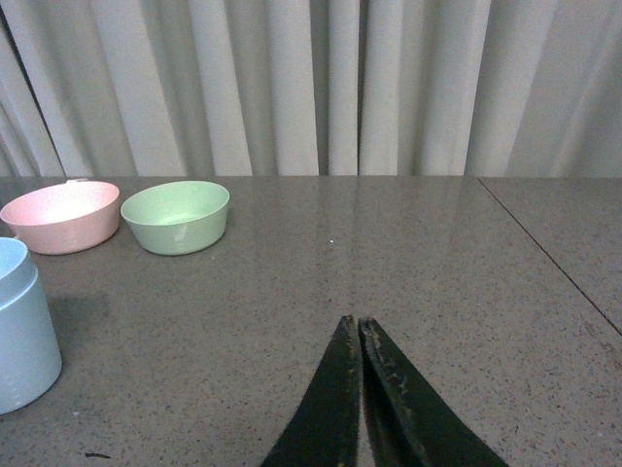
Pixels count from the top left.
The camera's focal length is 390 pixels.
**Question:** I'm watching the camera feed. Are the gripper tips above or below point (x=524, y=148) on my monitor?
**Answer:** Below.

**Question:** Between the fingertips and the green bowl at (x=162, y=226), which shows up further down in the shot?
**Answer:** The fingertips.

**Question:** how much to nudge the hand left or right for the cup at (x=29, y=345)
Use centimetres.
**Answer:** Left 18.8 centimetres.

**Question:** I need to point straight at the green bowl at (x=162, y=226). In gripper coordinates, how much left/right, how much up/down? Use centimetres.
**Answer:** Left 15.7 centimetres, down 11.2 centimetres.

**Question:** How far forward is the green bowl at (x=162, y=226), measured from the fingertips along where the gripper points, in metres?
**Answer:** 0.262 metres.

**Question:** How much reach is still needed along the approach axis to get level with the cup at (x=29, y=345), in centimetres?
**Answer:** 10.1 centimetres.

